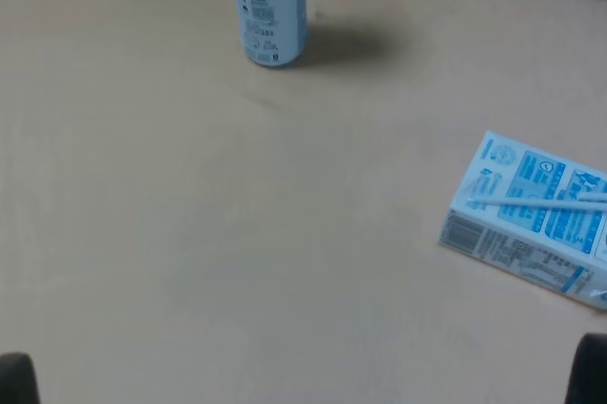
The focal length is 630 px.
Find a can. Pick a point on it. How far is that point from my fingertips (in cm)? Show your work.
Where the fingertips would meet: pixel (294, 390), depth: about 12.4 cm
Can: pixel (272, 4), depth: about 42.5 cm
Forward = object depth - fingertip depth = 42.5 - 12.4 = 30.1 cm
Right of the fingertips: about -0.7 cm
Down from the fingertips: about -18.3 cm
Distance = sqrt(forward^2 + right^2 + down^2) = sqrt(30.1^2 + (-0.7)^2 + (-18.3)^2) = 35.2 cm
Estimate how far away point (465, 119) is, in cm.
44.5
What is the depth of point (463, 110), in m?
0.449
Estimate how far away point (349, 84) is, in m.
0.466
